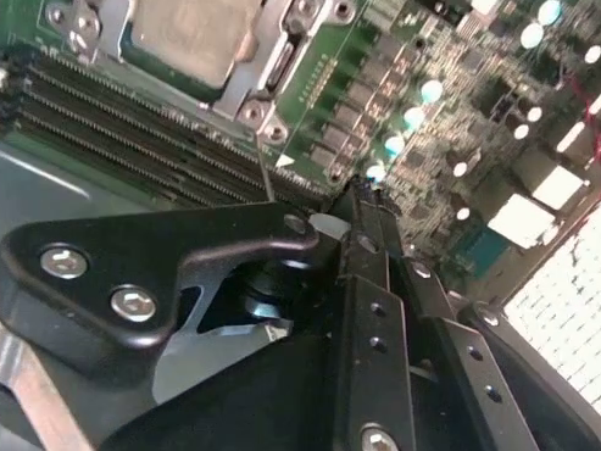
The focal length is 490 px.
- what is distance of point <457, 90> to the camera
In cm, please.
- 19.5 centimeters
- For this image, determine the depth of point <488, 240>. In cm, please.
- 21.9 centimeters
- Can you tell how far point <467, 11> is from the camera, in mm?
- 167 millimeters
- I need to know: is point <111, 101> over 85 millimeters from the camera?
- yep
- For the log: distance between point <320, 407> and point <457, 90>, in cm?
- 16.1 centimeters
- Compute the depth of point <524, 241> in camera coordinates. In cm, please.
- 19.3 centimeters
